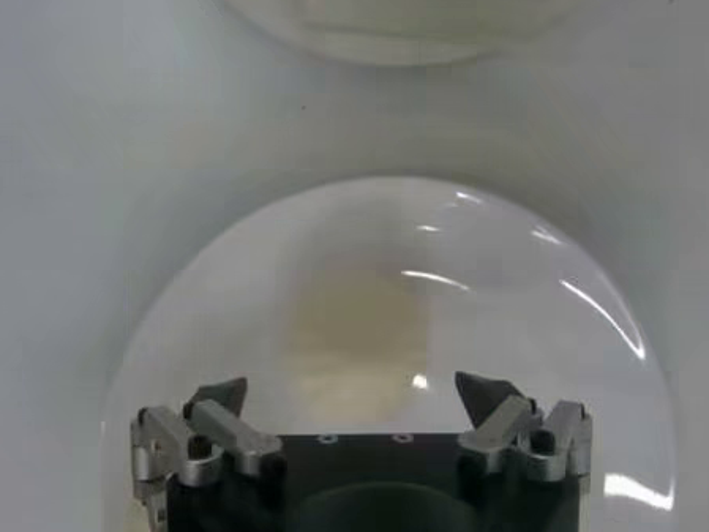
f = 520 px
**Question:** Find the distance between the plate at (176,346) and the camera. A rough figure will do.
**Answer:** 270 mm

**Question:** How far is the blurred baozi at (365,308) from me, looking through this camera? A rough figure will do.
**Answer:** 291 mm

**Question:** Camera-to-surface at (600,116) range? A rough figure will do.
**Answer:** 312 mm

